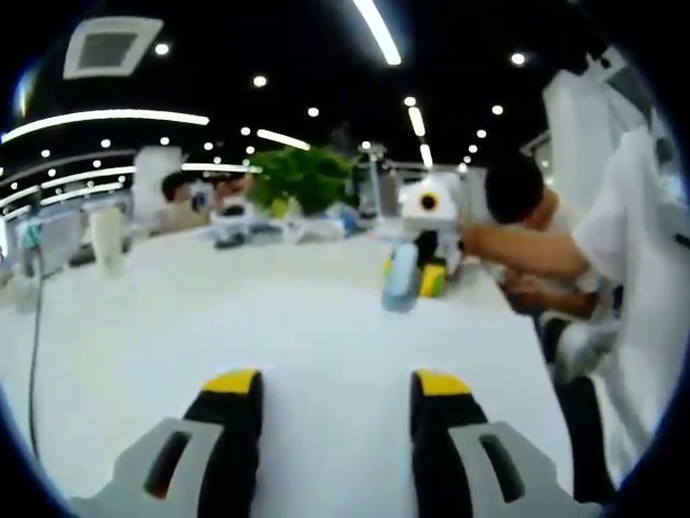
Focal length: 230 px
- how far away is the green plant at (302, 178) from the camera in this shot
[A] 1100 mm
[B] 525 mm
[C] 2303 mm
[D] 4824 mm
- [B] 525 mm
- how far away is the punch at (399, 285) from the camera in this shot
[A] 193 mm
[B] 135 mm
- [A] 193 mm
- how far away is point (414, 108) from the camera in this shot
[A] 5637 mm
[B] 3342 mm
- [B] 3342 mm
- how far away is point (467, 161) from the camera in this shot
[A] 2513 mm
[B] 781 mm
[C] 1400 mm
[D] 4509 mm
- [D] 4509 mm
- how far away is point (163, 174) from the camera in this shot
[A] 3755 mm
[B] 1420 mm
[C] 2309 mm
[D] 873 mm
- [A] 3755 mm
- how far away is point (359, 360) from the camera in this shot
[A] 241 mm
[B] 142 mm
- [B] 142 mm
